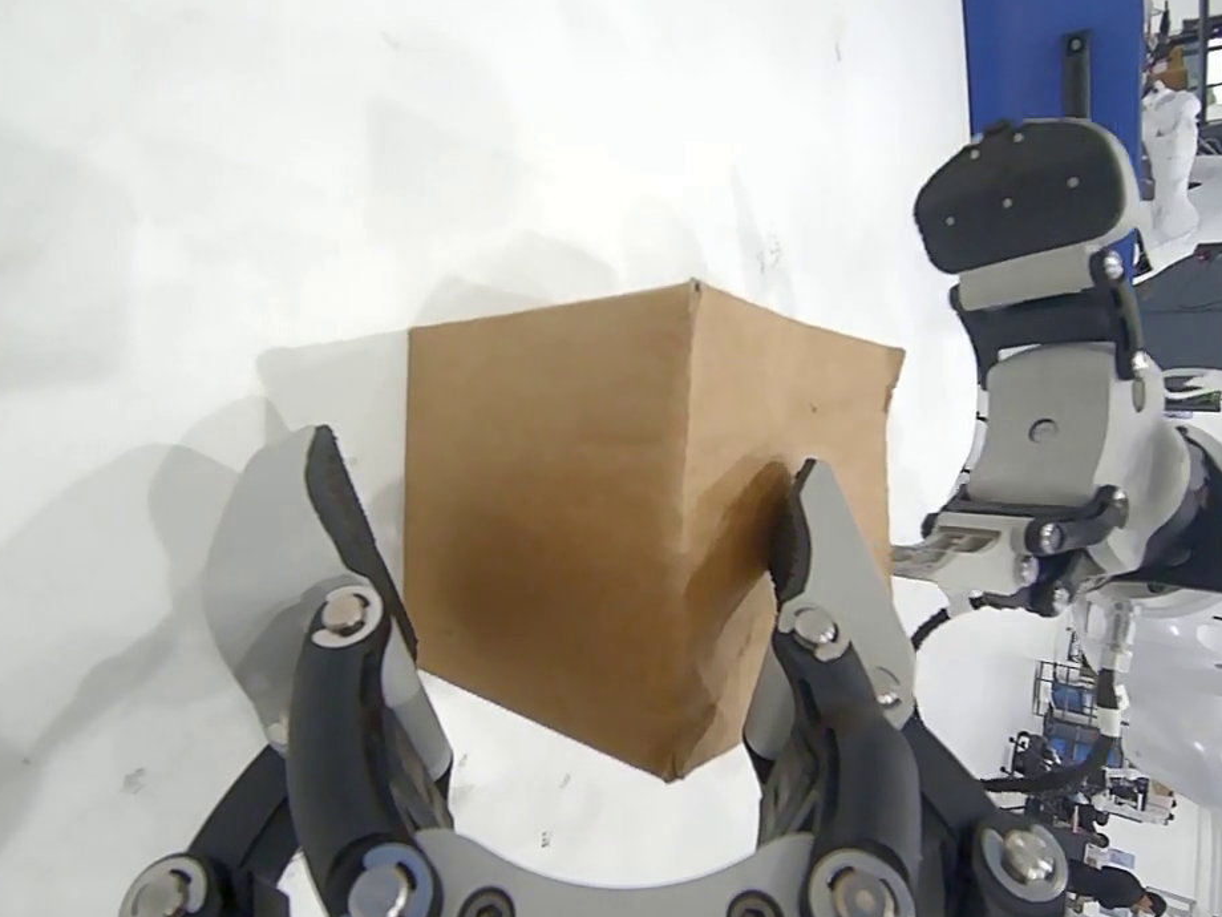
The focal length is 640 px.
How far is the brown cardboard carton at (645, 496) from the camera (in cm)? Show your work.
True size ≈ 8.2 cm
Opposite edges: (628, 761), (659, 289)
Size in pixels = √((659 − 628)² + (761 − 289)²) = 473 px
Depth = focal length × true size ÷ size in pixels = 640 × 8.2 ÷ 473 = 11.1 cm
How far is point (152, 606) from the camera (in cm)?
11.1
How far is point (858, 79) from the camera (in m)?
0.34
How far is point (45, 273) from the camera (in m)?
0.10
